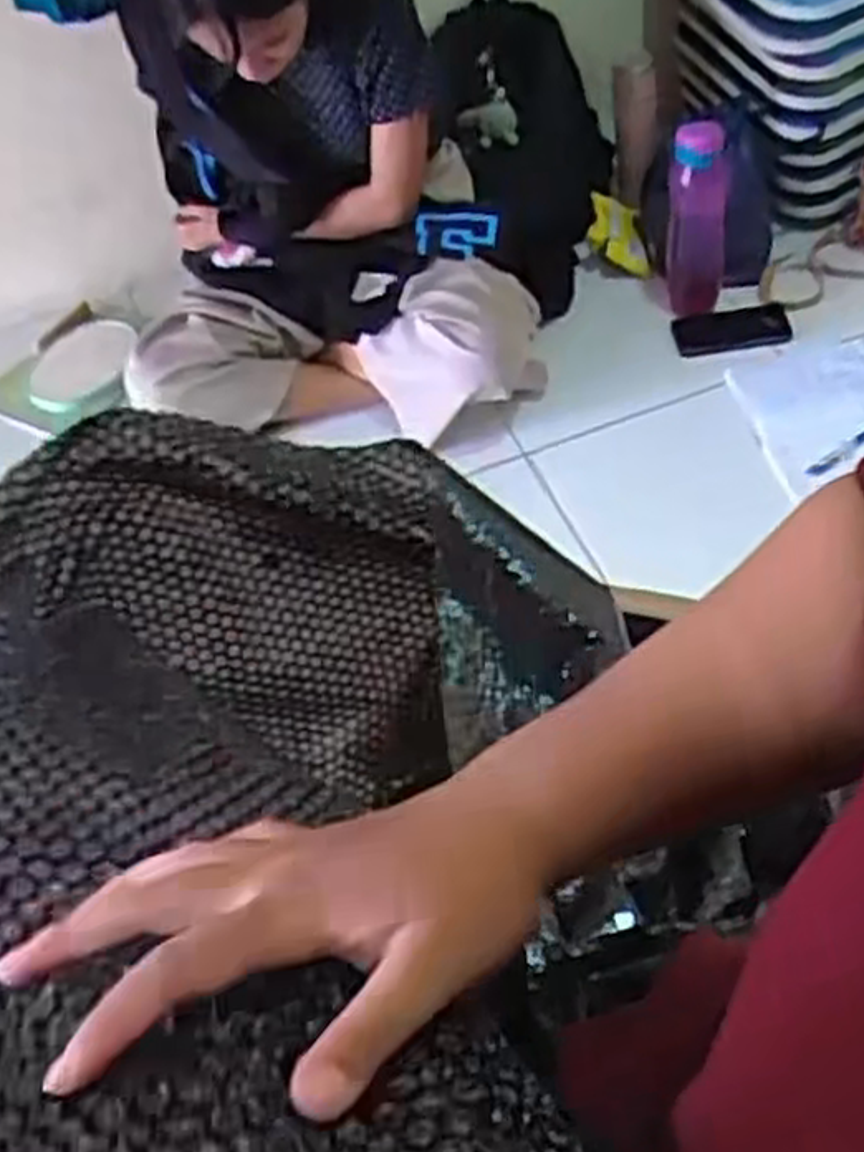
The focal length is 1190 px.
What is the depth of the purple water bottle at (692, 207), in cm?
165.6
